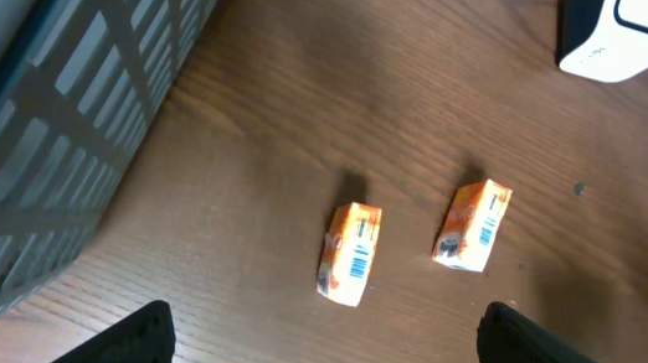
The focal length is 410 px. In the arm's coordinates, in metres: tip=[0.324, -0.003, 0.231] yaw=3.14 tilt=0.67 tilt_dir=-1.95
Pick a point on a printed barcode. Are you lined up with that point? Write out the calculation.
Printed barcode: pixel (487, 231)
Going straight down, the gripper lands at: (237, 266)
Error right in the image ~ 0.194 m
Error up in the image ~ 0.030 m
Image right, in the arm's axes = (cos(yaw), sin(yaw)) = (cos(3.14), sin(3.14)) = (-1.000, 0.002)
Image up, in the arm's axes = (-sin(yaw), cos(yaw)) = (-0.002, -1.000)
Move = error right * image right + error up * image up = 0.194 * (-1.000, 0.002) + 0.030 * (-0.002, -1.000) = (-0.194, -0.030) m
New position = tip + move = (0.324, -0.003) + (-0.194, -0.030) = (0.130, -0.033) m
Length of the move = sqrt((-0.194)**2 + (-0.030)**2) = 0.196 m
Lined up (within 0.02 m)? 0.196 >= 0.02, so no
